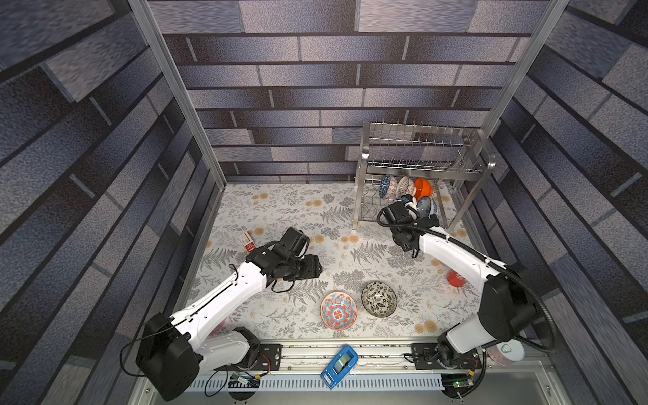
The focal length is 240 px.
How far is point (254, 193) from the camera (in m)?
1.20
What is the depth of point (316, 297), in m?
0.88
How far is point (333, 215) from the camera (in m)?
1.11
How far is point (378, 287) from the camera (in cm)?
86.2
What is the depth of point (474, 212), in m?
1.14
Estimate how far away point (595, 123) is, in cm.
61.4
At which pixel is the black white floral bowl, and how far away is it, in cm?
(378, 299), 86.3 cm
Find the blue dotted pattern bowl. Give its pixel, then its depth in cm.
(386, 181), 115.9 cm
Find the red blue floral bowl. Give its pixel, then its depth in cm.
(338, 310), 83.9 cm
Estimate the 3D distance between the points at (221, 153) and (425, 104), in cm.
90.8
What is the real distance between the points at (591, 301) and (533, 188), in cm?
34.8
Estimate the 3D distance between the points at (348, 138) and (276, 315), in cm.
76.5
